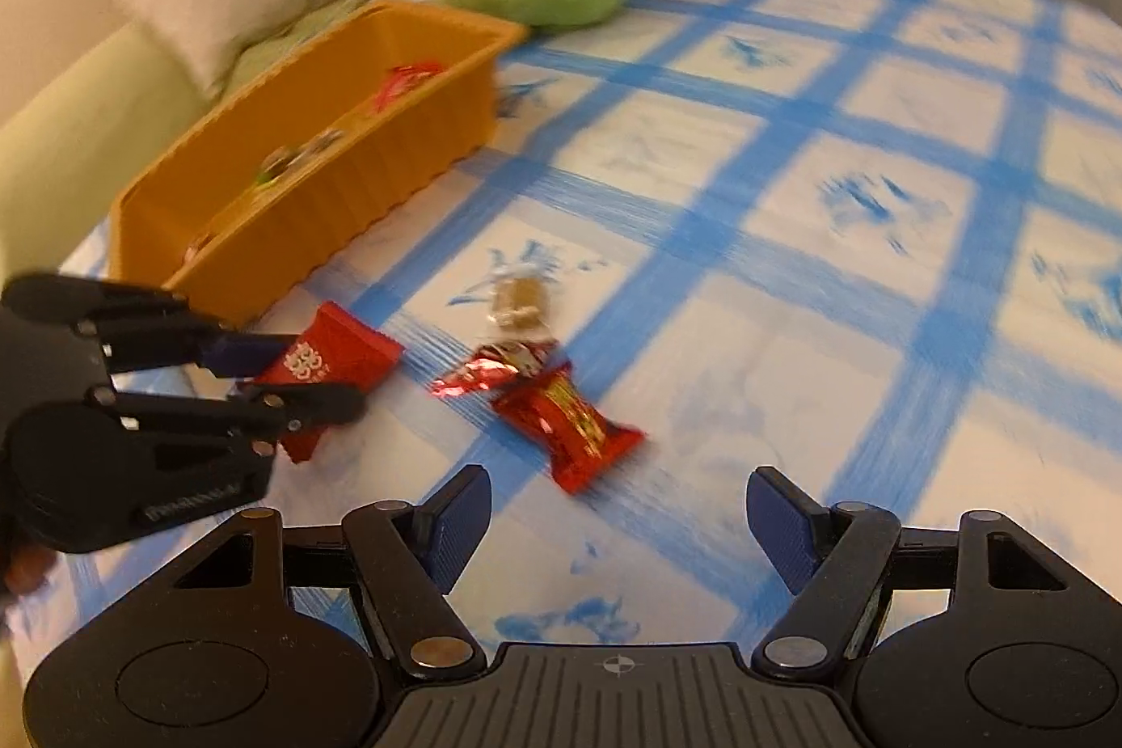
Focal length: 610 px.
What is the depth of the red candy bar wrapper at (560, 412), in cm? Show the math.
True size ~ 4.0 cm
Opposite edges: (532, 380), (607, 467)
Size in pixels = sqrt((607 - 532)**2 + (467 - 380)**2) = 115 px
Depth = focal length * true size / size in pixels = 610 * 4.0 / 115 = 21.2 cm
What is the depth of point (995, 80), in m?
0.302
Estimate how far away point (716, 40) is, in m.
0.378
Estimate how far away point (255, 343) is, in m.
0.210
